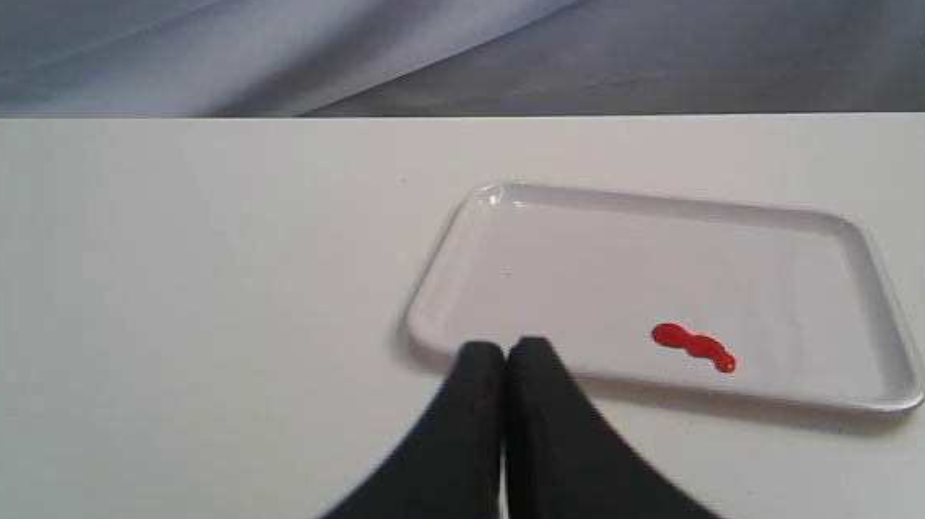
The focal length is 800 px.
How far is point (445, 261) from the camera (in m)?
0.497
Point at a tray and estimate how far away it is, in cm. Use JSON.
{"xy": [826, 269], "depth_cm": 49.1}
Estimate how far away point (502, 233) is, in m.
0.534
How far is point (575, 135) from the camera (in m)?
0.670
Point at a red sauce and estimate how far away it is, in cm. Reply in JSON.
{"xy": [694, 345], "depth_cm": 43.0}
